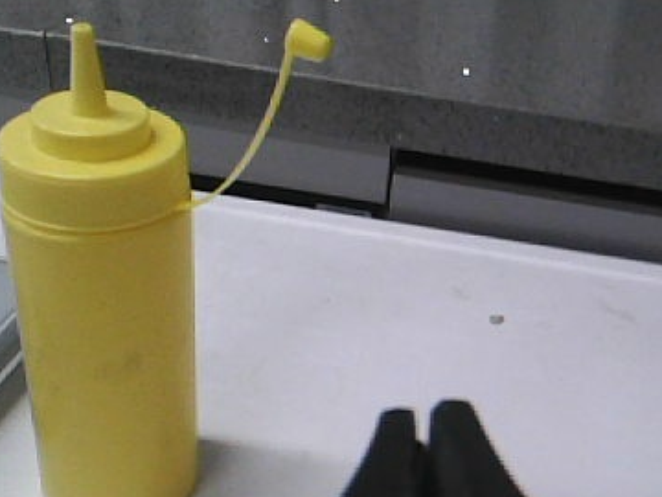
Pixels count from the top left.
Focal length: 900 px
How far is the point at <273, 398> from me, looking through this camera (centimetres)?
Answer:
Approximately 45.3 cm.
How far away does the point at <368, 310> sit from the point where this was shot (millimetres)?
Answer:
Roughly 520 mm from the viewpoint.
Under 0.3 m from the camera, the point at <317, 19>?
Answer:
no
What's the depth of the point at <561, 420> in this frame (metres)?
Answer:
0.447 m from the camera.
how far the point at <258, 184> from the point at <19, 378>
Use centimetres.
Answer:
22.4 cm or so.
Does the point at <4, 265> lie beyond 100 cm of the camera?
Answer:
no
